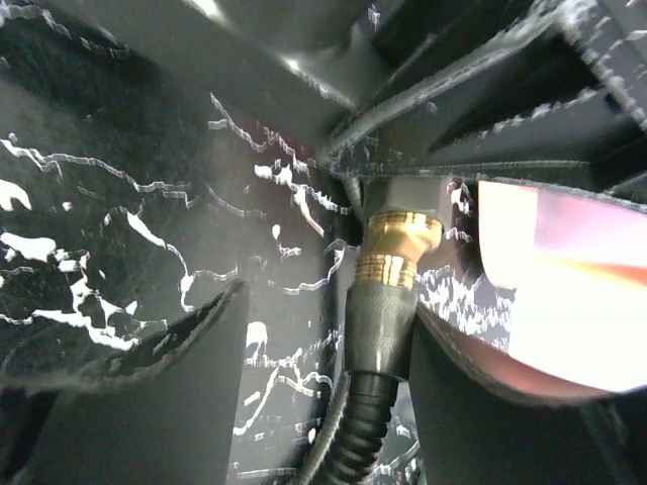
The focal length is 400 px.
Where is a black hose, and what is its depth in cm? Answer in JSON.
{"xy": [351, 459], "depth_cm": 10.5}
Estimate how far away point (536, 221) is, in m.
0.556
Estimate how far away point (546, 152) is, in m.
0.112
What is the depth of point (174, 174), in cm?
16.8
